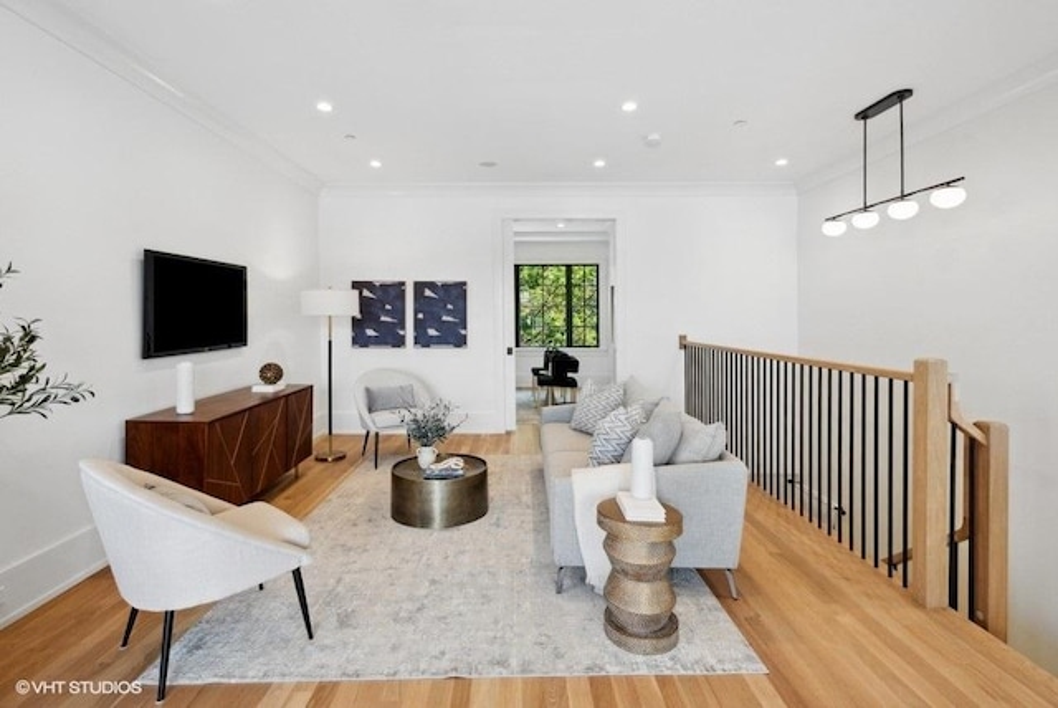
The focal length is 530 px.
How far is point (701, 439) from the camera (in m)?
2.62
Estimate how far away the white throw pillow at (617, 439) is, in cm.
287.5
